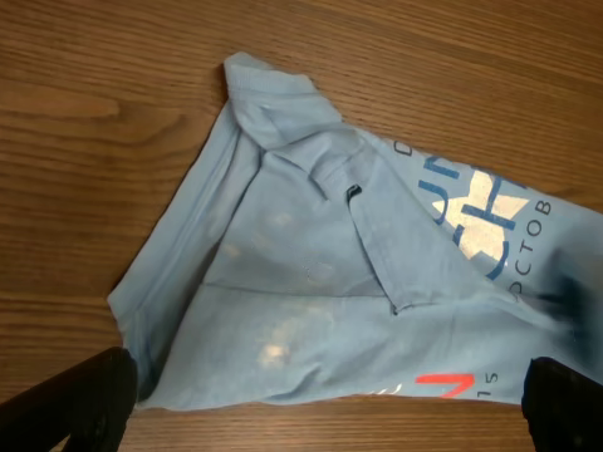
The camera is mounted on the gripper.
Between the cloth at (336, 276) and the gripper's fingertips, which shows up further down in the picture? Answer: the gripper's fingertips
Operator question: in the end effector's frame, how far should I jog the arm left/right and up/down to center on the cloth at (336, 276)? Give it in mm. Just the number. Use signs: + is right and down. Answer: (2, 84)
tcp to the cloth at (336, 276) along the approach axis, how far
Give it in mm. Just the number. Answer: 168
